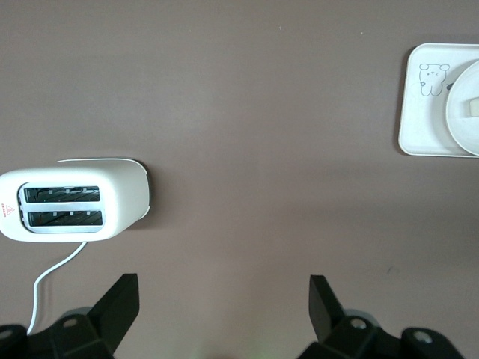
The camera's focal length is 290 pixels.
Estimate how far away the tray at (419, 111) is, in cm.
58.0
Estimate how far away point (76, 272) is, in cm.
67.3
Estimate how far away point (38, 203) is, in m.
0.50
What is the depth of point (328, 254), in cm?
65.3
